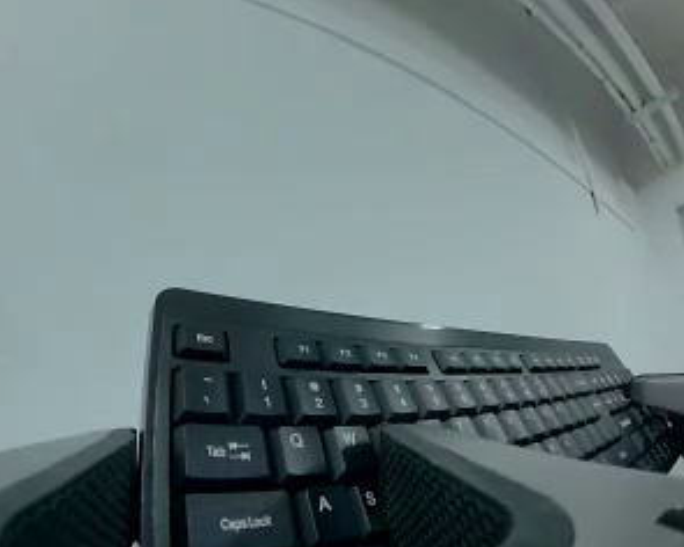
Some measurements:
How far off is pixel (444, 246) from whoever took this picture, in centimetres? 97.8 cm
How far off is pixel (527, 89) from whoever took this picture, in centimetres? 193.2 cm
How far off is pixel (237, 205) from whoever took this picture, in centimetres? 66.9 cm
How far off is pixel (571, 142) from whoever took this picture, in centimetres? 209.0 cm
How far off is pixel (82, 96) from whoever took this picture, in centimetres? 53.7 cm
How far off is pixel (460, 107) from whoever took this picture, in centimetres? 128.7 cm
